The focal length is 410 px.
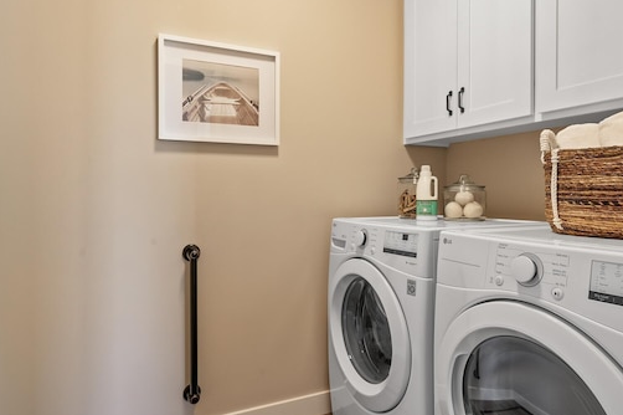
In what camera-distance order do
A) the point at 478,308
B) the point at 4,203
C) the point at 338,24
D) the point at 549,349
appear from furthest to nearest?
the point at 338,24 → the point at 4,203 → the point at 478,308 → the point at 549,349

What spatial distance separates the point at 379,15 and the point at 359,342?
1.60 metres

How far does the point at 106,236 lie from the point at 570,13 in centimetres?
183

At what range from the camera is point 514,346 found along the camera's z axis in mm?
1013

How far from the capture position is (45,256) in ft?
4.93

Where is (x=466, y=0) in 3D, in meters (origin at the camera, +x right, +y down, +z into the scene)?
(0.65, -0.87, 1.73)

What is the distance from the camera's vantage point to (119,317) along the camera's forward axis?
1.61 meters

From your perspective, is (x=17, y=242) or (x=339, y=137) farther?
(x=339, y=137)

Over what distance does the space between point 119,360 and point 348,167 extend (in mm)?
1311

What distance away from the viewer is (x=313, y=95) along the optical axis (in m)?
1.96

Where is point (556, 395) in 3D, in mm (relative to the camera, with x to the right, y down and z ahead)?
(555, 426, 945)

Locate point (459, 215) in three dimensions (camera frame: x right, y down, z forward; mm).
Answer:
(647, 34, 1804)

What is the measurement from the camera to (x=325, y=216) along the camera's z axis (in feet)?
6.60

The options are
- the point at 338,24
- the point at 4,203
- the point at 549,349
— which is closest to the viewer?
the point at 549,349

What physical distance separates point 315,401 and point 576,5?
191 cm

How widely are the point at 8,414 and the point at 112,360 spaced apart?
365 mm

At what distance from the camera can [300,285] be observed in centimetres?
196

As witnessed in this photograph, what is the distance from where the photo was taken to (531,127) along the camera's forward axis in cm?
166

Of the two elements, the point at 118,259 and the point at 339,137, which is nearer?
the point at 118,259

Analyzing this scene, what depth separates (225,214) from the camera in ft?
5.88

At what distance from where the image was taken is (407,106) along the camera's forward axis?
2.11m

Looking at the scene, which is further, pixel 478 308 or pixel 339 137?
pixel 339 137

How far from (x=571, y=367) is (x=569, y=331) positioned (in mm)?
68
